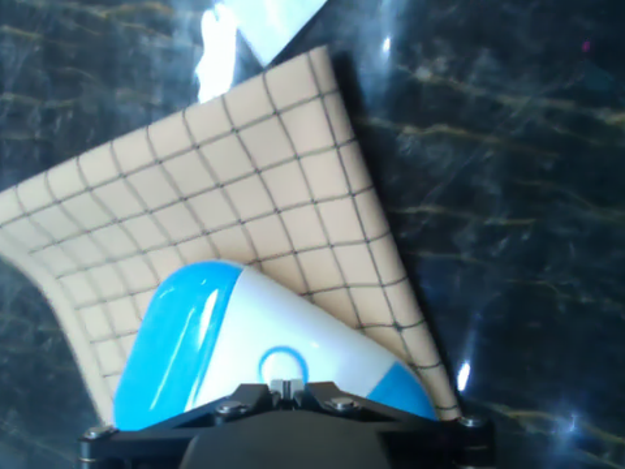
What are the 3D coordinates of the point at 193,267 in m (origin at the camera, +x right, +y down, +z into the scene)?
(-0.064, 0.018, 0.314)

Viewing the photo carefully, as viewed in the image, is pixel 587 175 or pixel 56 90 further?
pixel 56 90

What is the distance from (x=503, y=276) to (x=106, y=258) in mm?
222

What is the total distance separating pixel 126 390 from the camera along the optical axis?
0.338 m

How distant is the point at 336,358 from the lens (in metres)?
0.289

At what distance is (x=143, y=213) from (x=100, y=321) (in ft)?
0.311

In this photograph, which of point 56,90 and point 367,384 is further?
point 56,90

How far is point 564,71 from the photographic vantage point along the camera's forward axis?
0.814 feet

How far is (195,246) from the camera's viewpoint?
1.061 ft

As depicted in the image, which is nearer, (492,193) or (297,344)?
(492,193)

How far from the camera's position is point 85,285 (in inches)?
14.28

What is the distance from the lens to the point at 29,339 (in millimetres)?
401

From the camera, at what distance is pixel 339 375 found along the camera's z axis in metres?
0.288

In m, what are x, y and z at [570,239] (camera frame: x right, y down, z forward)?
(0.115, 0.002, 0.265)

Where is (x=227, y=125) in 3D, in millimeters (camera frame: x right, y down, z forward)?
(-41, -52, 279)

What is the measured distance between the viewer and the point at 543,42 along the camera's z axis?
0.812 ft

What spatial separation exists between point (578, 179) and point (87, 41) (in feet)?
0.855

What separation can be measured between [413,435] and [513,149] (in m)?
0.176

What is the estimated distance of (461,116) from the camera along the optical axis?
26.6 centimetres

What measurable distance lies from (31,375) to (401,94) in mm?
319

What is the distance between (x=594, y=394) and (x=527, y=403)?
0.030 metres

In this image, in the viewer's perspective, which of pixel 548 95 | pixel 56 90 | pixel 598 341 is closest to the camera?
pixel 548 95

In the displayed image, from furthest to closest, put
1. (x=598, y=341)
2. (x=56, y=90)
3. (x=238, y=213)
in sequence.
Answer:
(x=56, y=90) → (x=238, y=213) → (x=598, y=341)
